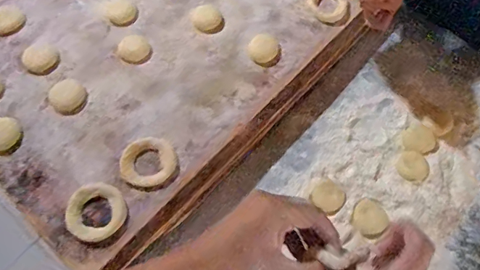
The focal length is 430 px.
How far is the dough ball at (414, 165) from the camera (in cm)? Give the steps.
Edge pixels: (396, 167), (429, 167)
Physical size ≈ 4.8 cm
Size in the image = 429 - 396 = 33 px
Depth = focal length * physical size / size in the image = 430 * 4.8 / 33 = 62.5 cm
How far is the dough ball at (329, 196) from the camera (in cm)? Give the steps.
Edge pixels: (313, 185), (342, 207)
Physical size ≈ 4.9 cm
Size in the image = sqrt((342 - 313)^2 + (207 - 185)^2) = 36 px
Depth = focal length * physical size / size in the image = 430 * 4.9 / 36 = 58.5 cm
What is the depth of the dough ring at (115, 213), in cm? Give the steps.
Edge pixels: (64, 214), (128, 214)
Physical size ≈ 7.5 cm
Size in the image = 128 - 64 = 64 px
Depth = focal length * physical size / size in the image = 430 * 7.5 / 64 = 50.4 cm
